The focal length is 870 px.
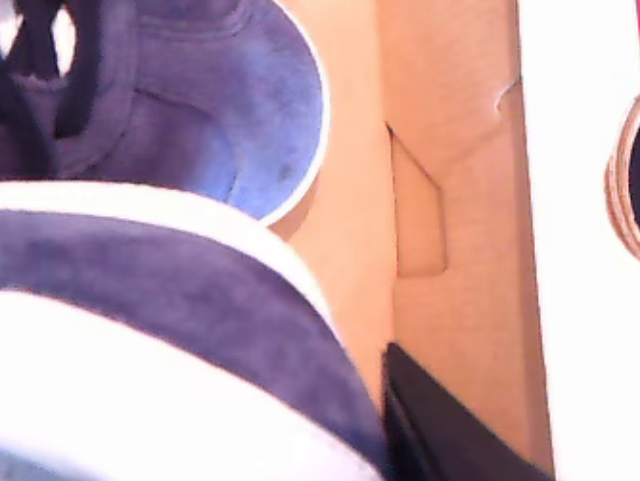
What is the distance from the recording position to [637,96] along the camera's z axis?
18.5cm

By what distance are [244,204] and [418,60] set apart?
0.274ft

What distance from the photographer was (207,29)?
0.204 metres

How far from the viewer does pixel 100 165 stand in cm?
18.7

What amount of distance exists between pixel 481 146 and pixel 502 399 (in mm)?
67

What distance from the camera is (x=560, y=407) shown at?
0.202 meters

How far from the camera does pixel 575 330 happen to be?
0.650ft

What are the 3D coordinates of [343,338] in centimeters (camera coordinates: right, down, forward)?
(0.7, 3.0, 26.6)

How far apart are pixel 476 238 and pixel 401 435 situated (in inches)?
5.36

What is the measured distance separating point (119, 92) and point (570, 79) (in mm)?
102

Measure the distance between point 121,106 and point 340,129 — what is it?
0.101 meters

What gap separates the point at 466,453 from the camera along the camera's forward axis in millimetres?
97

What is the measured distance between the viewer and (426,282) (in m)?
0.262

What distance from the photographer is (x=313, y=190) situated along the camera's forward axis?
268 mm

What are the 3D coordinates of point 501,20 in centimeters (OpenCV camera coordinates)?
(4.7, -5.8, 22.6)

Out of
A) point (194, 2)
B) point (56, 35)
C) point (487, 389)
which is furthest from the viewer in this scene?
point (487, 389)

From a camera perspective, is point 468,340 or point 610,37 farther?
point 468,340

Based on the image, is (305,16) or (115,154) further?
(305,16)

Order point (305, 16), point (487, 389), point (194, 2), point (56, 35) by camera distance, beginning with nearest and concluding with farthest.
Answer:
point (56, 35)
point (194, 2)
point (487, 389)
point (305, 16)

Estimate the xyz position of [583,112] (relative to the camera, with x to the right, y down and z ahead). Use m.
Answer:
(0.060, -0.029, 0.196)

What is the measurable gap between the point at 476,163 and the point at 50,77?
4.55 inches

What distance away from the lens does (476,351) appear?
238 mm

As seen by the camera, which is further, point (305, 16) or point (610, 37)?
point (305, 16)
